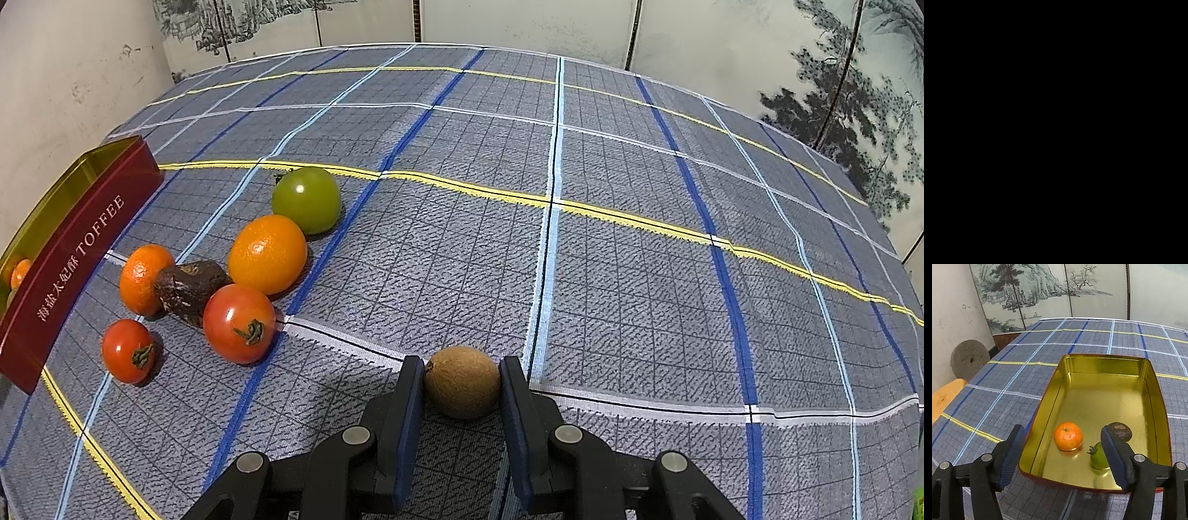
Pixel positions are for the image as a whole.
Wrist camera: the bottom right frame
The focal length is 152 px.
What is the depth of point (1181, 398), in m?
0.234
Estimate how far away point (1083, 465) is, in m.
0.186
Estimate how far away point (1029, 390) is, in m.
0.314
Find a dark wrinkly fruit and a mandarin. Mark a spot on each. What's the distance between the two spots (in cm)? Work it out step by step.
Dark wrinkly fruit: pixel (1120, 430), depth ≈ 18.7 cm
Mandarin: pixel (1068, 436), depth ≈ 19.1 cm
Gap across the image ≈ 7.1 cm
Depth gap = 19.1 - 18.7 = 0.4 cm
Distance = sqrt(gap across the image^2 + depth gap^2) = sqrt(7.1^2 + 0.4^2) = 7.1 cm
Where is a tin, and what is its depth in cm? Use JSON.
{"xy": [1161, 403], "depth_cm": 18.3}
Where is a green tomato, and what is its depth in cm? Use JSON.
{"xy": [1099, 456], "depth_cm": 16.5}
